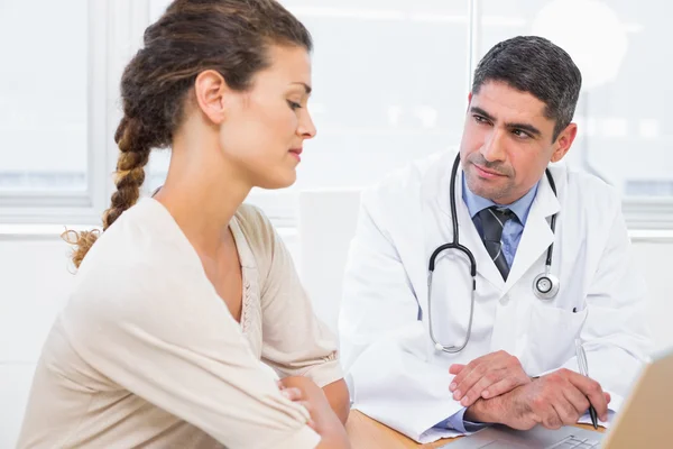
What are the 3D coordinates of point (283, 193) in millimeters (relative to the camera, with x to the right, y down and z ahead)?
(-183, -106, 2676)

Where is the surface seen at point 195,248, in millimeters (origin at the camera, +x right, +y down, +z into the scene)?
(-190, 33, 1052)

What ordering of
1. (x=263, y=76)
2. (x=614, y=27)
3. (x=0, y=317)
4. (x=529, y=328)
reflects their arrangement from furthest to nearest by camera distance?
(x=614, y=27)
(x=0, y=317)
(x=529, y=328)
(x=263, y=76)

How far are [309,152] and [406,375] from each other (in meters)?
1.45

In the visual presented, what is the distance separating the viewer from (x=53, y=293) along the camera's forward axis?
2.37m

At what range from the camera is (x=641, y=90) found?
2.83 meters

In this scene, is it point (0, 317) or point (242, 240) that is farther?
point (0, 317)

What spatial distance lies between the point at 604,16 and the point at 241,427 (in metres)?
2.35

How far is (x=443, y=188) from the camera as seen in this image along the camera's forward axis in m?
1.75

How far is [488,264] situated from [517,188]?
185 mm

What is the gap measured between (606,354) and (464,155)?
499 millimetres

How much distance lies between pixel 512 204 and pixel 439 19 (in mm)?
1184

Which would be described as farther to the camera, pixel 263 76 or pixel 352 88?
pixel 352 88

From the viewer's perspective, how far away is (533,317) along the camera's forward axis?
1624 millimetres

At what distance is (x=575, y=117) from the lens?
2.79m

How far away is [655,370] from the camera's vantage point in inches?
26.5

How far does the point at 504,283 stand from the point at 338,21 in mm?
1369

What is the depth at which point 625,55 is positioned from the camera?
2803 millimetres

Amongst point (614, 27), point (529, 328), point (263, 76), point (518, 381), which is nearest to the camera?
point (263, 76)

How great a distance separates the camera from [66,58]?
2.59 metres

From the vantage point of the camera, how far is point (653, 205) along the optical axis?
113 inches

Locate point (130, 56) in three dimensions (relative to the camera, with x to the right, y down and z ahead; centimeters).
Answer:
(-29, -24, 110)

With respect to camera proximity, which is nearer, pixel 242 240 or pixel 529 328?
pixel 242 240
